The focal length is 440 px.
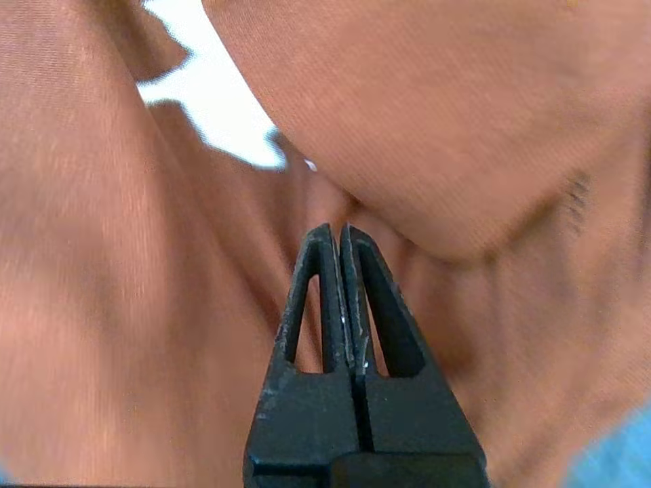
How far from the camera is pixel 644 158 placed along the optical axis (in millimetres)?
132

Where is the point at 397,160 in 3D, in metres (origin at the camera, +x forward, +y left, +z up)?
(0.133, -0.021, 0.025)

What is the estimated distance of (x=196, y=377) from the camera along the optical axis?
0.141m

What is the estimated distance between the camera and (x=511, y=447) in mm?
131

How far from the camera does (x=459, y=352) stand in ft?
0.446

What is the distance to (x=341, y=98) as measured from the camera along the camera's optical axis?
0.132 m

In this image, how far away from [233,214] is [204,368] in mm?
52

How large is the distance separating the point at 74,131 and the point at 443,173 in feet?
0.384

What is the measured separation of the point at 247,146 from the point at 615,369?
0.133 m

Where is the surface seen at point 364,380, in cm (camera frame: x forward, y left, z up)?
(8.2, -0.7, -2.5)

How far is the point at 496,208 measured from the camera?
13.2 cm

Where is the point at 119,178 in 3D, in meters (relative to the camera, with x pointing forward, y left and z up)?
(0.138, 0.067, 0.021)

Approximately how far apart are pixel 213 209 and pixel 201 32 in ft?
0.191

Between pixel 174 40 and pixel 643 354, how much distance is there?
0.580ft

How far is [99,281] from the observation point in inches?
5.35

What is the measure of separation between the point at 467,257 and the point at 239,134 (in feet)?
0.275

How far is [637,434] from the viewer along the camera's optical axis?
0.477ft

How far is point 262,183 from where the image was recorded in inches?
5.67
